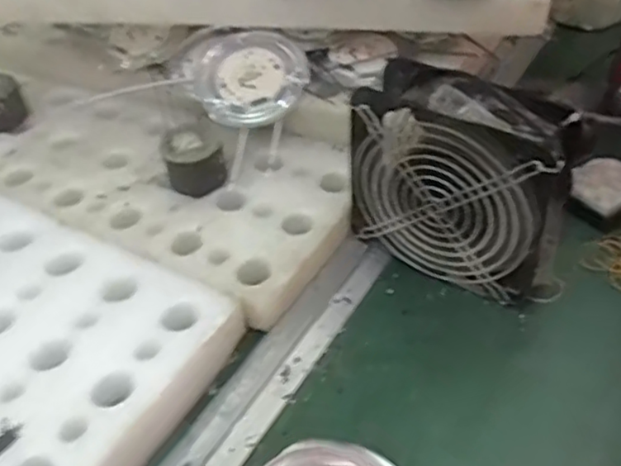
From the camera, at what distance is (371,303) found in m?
0.507

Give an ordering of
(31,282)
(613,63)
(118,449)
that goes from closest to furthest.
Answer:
(118,449) → (31,282) → (613,63)

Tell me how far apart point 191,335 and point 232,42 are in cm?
32.0

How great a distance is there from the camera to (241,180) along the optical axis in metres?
0.586

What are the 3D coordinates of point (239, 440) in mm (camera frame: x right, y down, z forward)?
(-47, 136, 425)

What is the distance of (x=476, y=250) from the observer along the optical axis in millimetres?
469

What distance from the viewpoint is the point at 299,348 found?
1.563 ft

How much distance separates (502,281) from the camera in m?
0.479

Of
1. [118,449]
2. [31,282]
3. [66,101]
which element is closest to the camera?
[118,449]

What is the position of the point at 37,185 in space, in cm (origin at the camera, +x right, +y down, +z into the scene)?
(-25.8, -4.5, 61.0)

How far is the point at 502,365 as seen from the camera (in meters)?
0.461

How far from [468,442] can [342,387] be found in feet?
0.302

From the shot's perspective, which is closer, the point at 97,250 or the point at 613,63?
the point at 97,250

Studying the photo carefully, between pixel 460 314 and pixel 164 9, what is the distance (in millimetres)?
375

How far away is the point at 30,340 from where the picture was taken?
0.462 m

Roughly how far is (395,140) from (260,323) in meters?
0.169

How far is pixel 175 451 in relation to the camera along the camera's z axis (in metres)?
0.424

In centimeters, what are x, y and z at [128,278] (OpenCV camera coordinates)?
(-14.1, 3.5, 49.9)

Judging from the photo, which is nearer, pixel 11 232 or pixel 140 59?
pixel 11 232

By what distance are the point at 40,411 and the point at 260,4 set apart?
38.0 cm

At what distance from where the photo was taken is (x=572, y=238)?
53.2 centimetres

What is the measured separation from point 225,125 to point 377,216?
0.190 m
